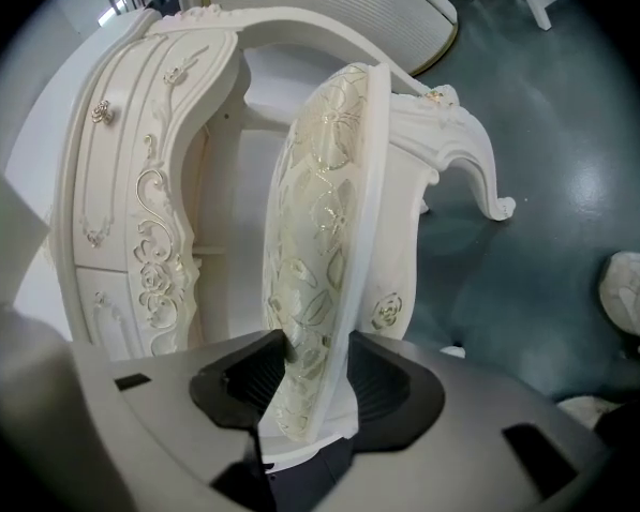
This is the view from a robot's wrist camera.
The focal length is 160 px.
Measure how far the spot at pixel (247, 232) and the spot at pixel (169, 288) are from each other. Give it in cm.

Around 35.6 cm

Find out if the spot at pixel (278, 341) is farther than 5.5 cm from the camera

Yes

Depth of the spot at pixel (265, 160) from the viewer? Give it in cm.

Around 49.8 cm

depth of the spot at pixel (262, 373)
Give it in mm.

Around 71 mm

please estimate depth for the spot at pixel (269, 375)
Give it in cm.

Around 7.8 cm

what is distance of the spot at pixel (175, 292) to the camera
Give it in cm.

Around 15.1 cm

